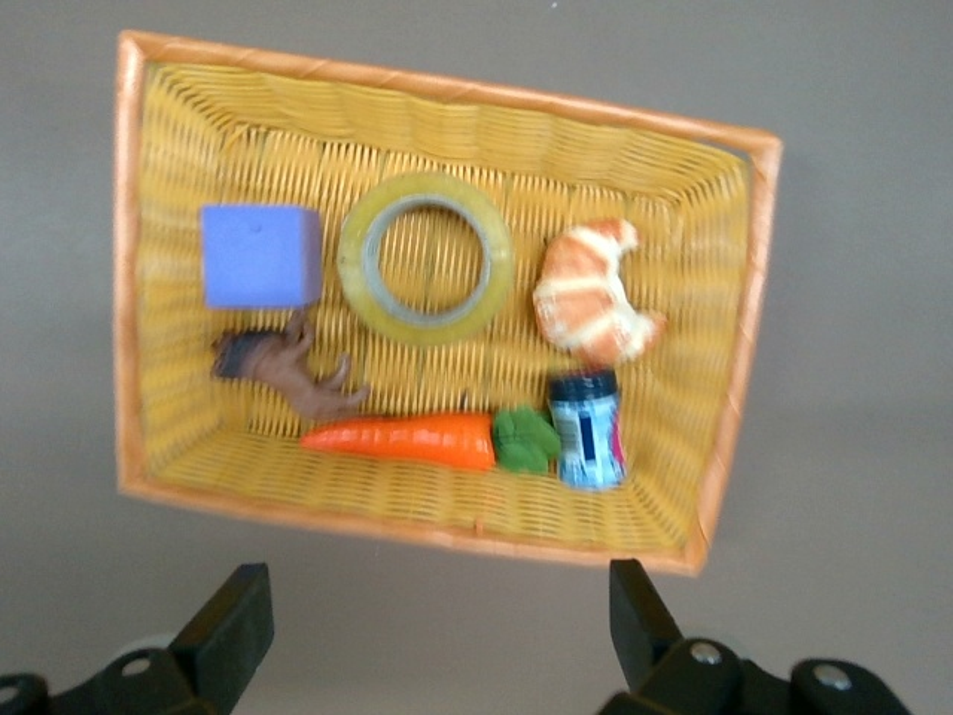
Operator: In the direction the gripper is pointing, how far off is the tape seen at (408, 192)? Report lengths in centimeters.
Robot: 21.8 cm ahead.
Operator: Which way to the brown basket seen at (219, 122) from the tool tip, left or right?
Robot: Pretty sure it's left.
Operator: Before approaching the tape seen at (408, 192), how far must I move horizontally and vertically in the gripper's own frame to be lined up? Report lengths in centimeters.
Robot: Go 3.2 cm left and 14.1 cm up.
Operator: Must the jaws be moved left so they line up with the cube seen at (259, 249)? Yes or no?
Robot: yes
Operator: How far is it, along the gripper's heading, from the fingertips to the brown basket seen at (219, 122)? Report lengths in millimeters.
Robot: About 247 mm.
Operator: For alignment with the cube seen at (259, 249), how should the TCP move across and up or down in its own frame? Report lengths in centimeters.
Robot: The gripper should go 12.2 cm left and 10.5 cm up.
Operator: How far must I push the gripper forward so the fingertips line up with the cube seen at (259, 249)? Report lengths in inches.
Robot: Still 8.0 in.
